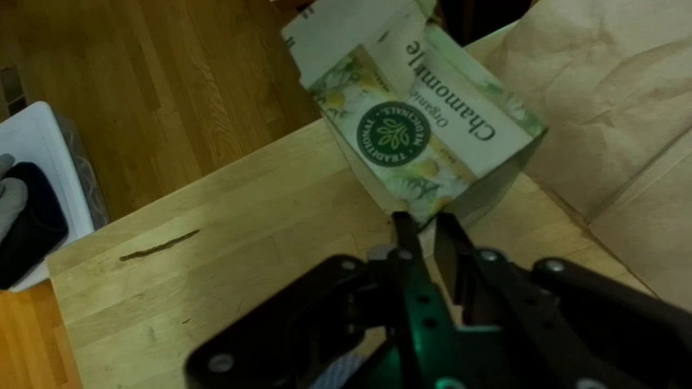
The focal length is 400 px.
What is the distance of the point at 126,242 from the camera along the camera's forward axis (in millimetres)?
347

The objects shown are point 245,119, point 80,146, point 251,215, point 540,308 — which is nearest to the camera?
point 540,308

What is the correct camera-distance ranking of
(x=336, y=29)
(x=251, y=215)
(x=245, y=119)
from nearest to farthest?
(x=336, y=29) → (x=251, y=215) → (x=245, y=119)

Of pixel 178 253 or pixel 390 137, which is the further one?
pixel 178 253

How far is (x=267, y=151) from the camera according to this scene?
0.319 m

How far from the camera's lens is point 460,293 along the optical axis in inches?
5.34

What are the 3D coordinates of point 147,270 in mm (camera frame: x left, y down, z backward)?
(172, 64, -341)

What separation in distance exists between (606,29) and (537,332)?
25.5 centimetres

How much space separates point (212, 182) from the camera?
0.329 meters

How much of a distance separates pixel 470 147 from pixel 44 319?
1.887 meters

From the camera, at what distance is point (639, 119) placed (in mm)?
255

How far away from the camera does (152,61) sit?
4.750 ft

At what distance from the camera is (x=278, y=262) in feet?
1.026

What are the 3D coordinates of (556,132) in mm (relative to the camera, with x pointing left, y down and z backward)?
(-139, -42, -266)

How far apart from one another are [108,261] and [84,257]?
26 millimetres

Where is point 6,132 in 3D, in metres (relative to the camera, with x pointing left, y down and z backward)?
(1.207, -0.225, -1.402)

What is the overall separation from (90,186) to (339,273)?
159.3 cm

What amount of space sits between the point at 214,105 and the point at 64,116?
658 mm

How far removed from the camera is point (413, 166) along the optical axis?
165mm

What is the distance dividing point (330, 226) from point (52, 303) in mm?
1683

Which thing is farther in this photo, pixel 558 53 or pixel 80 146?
pixel 80 146

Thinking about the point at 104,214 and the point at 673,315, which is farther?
the point at 104,214

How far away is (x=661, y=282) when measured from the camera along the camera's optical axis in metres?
0.249
